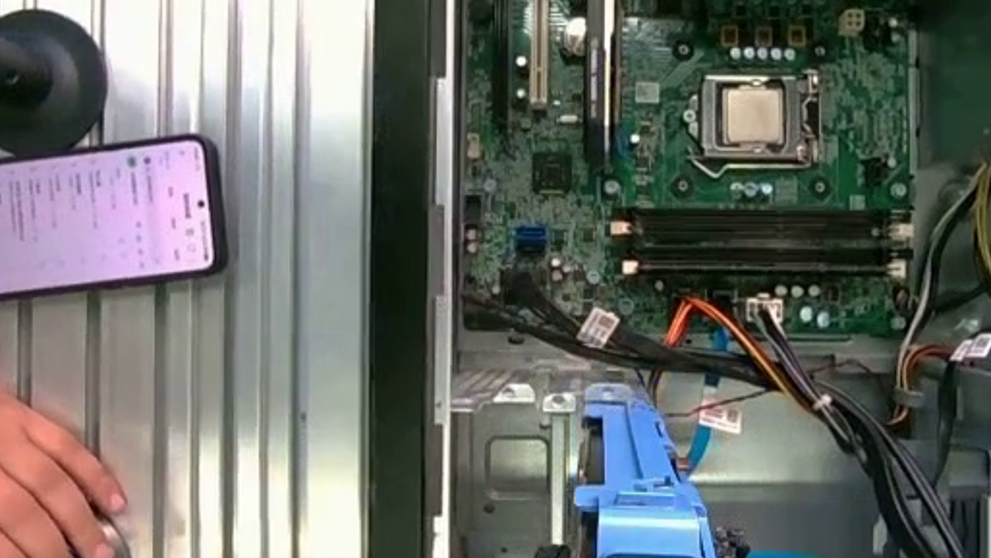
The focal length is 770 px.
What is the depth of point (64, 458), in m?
0.415
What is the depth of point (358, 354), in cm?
43.1
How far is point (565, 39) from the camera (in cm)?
41.0
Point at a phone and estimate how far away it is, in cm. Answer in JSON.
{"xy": [120, 213], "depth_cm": 42.0}
